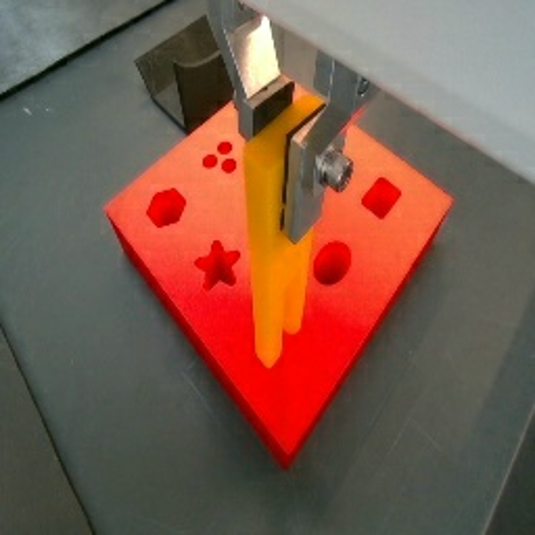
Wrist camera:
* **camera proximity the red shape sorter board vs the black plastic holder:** red shape sorter board
